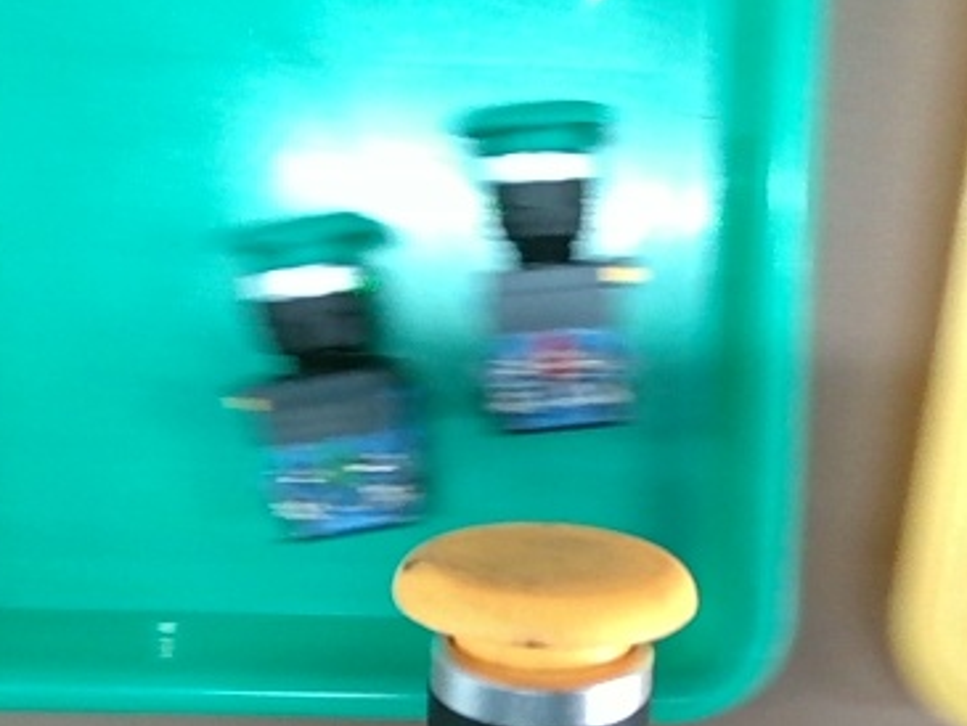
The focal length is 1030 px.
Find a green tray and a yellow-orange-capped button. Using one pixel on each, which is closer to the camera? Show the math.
Green tray: at (51, 56), depth ~ 25.9 cm
Yellow-orange-capped button: at (547, 600), depth ~ 13.1 cm
Depths: 13.1 < 25.9
Closer to the camera: yellow-orange-capped button
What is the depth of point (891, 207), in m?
0.273
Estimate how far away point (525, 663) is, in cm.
13.0
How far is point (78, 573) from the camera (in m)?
0.283
